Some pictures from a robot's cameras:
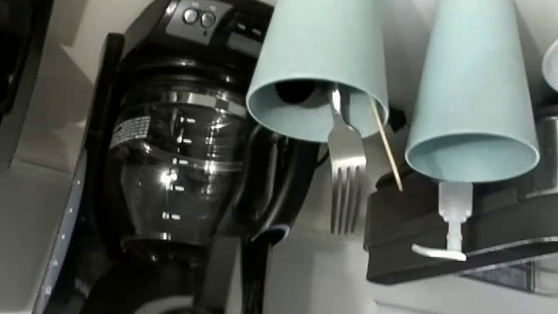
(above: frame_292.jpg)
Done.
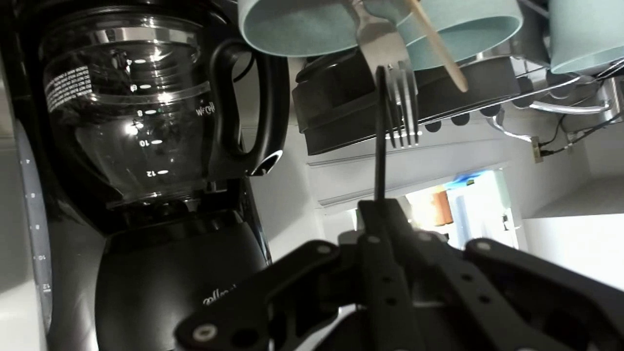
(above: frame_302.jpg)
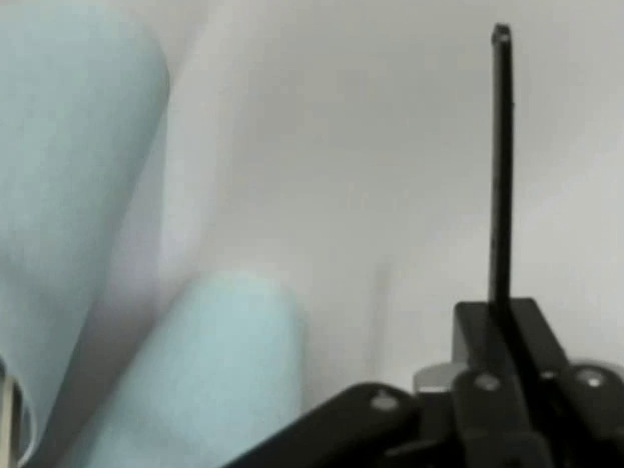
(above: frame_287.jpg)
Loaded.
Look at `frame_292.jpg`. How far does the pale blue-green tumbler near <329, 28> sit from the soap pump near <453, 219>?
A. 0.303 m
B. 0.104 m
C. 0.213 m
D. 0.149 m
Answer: C. 0.213 m
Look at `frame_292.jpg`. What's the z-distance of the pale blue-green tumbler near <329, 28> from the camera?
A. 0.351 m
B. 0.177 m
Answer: A. 0.351 m
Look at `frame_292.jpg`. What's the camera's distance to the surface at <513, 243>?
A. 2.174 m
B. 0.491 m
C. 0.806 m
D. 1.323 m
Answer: B. 0.491 m
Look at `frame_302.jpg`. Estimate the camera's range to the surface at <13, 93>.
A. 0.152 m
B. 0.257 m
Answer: B. 0.257 m
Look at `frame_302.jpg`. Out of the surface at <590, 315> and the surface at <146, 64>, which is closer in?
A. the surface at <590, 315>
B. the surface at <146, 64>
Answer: A. the surface at <590, 315>
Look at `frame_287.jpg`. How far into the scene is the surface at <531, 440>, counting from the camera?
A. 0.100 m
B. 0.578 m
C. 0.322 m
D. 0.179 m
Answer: A. 0.100 m
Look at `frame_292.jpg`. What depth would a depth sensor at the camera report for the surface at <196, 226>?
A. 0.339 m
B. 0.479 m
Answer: B. 0.479 m
